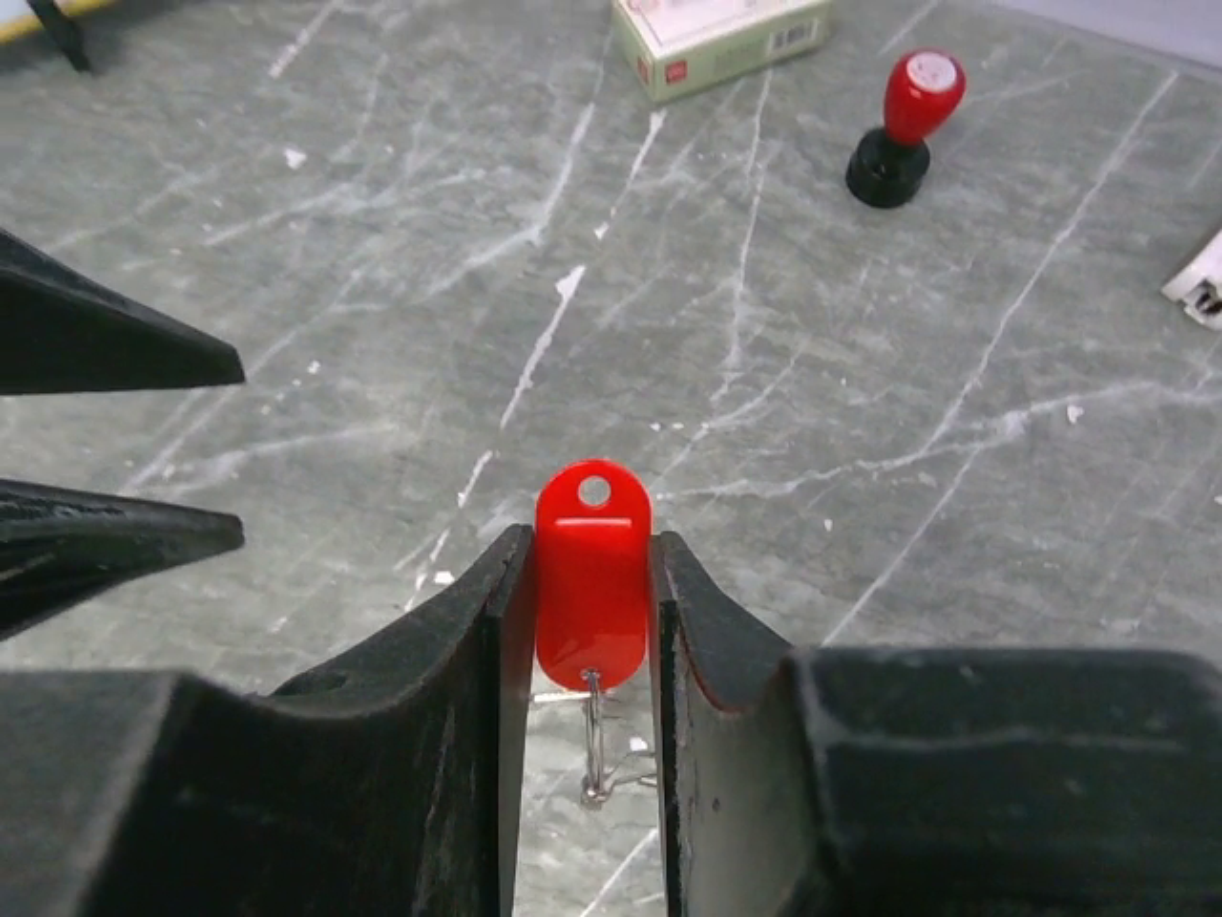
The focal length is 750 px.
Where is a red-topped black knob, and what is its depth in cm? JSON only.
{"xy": [927, 85], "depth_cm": 34.7}
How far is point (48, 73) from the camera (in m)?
0.441
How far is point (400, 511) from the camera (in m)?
0.350
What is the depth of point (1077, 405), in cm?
37.3
